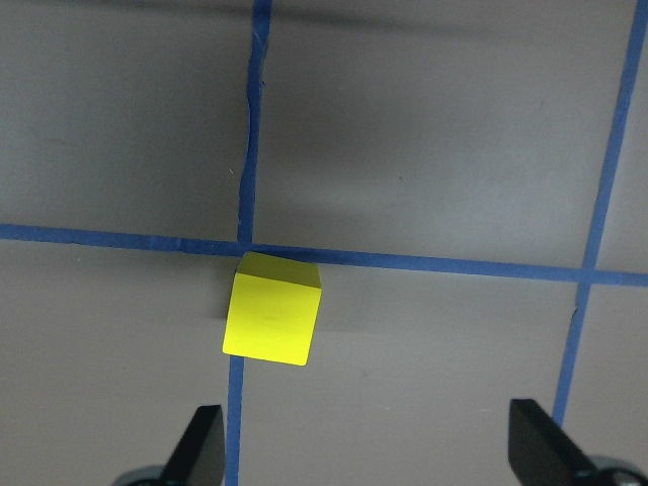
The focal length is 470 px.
[request] What planar nudge makes the fingers point straight at the block at (x=270, y=322)? Report lengths in centimetres.
[reply] left: 4.4, up: 0.3
[request] Estimate depth: the block at (x=270, y=322). Report lengths in centimetres. Digits only.
[reply] 26.1
